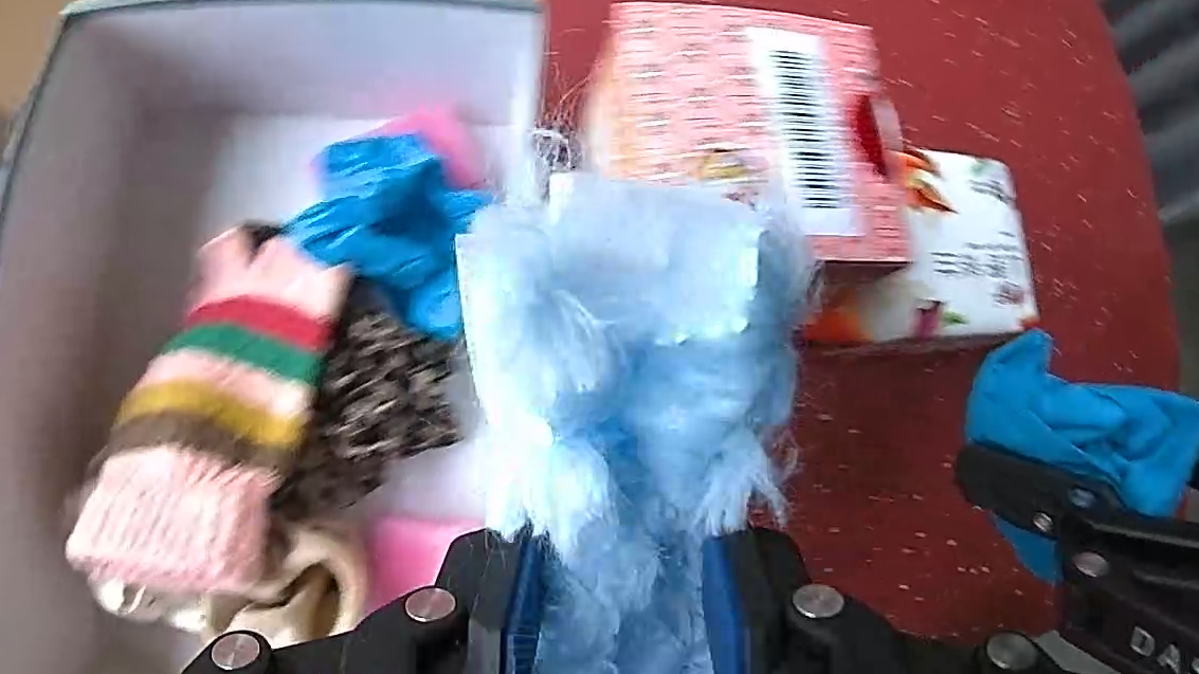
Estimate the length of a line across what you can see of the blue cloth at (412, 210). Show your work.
Real span ≈ 5.0 cm
Edge pixels: (365, 278), (445, 164)
Span in pixels = √((445 - 365)² + (278 - 164)²) = 139 px
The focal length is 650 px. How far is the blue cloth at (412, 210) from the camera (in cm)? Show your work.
Distance from the camera = focal length · real span / span in pixels = 650 · 5.0 / 139 = 23.4 cm
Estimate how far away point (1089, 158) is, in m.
0.409
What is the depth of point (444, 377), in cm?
24.8
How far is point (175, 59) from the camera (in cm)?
21.0
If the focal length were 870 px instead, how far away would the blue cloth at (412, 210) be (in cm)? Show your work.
Distance from the camera = focal length · real span / span in pixels = 870 · 5.0 / 139 = 31.3 cm
